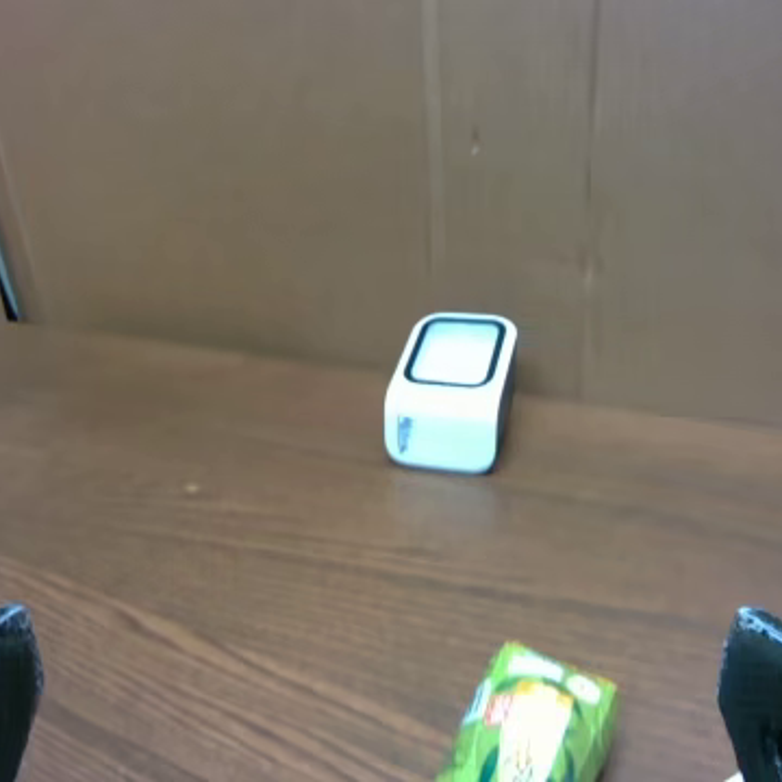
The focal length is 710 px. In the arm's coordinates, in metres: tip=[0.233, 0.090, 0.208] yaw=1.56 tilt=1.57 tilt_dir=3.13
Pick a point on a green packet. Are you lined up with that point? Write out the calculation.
Green packet: pixel (535, 737)
Going straight down, the gripper lands: below the image
Gap right in the image ≈ 0.052 m
Gap up in the image ≈ 0.125 m
Image right, in the arm's axes = (cos(yaw), sin(yaw)) = (cos(1.56), sin(1.56)) = (0.011, 1.000)
Image up, in the arm's axes = (-sin(yaw), cos(yaw)) = (-1.000, 0.011)
Move = gap right * image right + gap up * image up = 0.052 * (0.011, 1.000) + 0.125 * (-1.000, 0.011) = (-0.124, 0.053) m
New position = tip + move = (0.233, 0.090) + (-0.124, 0.053) = (0.109, 0.143) m
Length of the move = sqrt((-0.124)^2 + 0.053^2) = 0.135 m
Lined up (within 0.02 m)? 0.135 >= 0.02, so no
